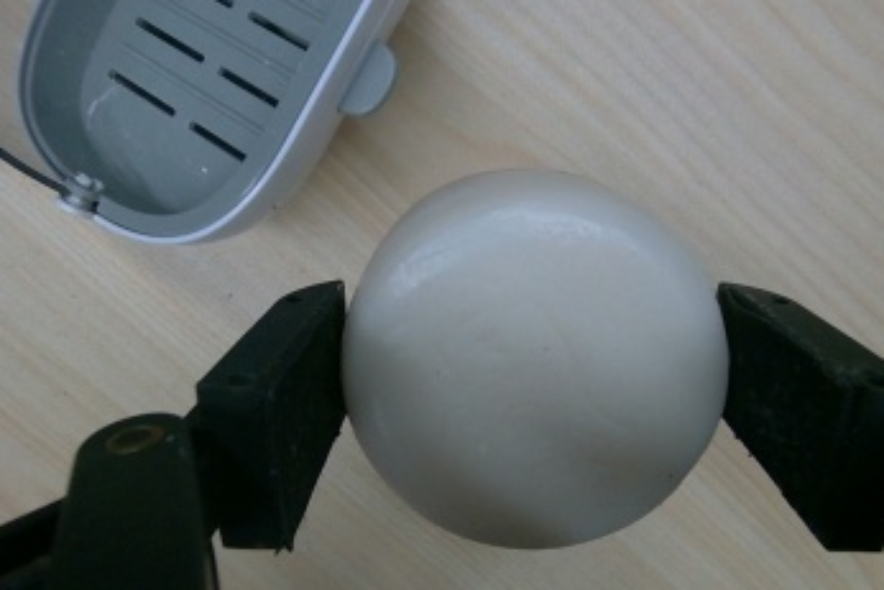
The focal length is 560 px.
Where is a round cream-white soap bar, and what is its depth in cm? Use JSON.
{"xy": [535, 353], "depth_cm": 7.6}
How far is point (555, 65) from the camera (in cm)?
17.8
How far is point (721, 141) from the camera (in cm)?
18.2
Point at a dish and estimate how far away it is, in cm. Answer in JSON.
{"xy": [200, 98], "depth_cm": 14.8}
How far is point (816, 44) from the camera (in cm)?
17.9
